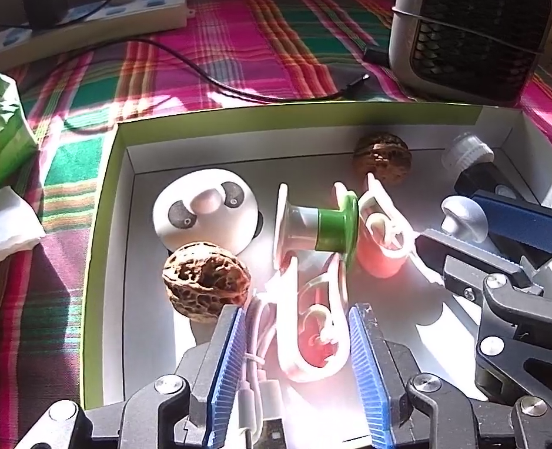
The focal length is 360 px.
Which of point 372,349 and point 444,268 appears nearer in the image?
point 372,349

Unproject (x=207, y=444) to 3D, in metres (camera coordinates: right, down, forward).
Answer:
(-0.015, 0.046, 0.065)

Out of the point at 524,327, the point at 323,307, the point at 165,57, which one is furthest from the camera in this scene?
the point at 165,57

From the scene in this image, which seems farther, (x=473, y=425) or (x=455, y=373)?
(x=455, y=373)

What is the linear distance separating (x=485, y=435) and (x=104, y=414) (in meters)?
0.088

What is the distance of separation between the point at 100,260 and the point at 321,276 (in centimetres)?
8.1

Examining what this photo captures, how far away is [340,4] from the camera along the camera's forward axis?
371 mm

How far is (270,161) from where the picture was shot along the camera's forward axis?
0.618 ft

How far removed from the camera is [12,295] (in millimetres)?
136

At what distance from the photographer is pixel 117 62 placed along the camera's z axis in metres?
0.262

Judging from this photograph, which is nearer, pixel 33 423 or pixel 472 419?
pixel 472 419

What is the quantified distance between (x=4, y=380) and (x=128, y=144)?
125 mm

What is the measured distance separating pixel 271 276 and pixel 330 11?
335 millimetres

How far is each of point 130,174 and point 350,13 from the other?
1.050 ft

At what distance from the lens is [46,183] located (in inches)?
6.96

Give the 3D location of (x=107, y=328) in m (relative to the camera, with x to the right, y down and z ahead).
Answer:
(-0.060, 0.036, 0.115)

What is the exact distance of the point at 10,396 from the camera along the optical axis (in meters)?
0.109

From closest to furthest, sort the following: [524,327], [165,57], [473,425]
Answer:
[473,425] → [524,327] → [165,57]

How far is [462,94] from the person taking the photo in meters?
0.227

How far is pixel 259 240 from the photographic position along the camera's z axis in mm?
159

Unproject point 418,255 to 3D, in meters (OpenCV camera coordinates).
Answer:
(0.065, 0.014, 0.158)

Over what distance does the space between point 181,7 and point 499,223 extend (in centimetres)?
31.9

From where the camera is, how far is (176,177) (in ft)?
0.589
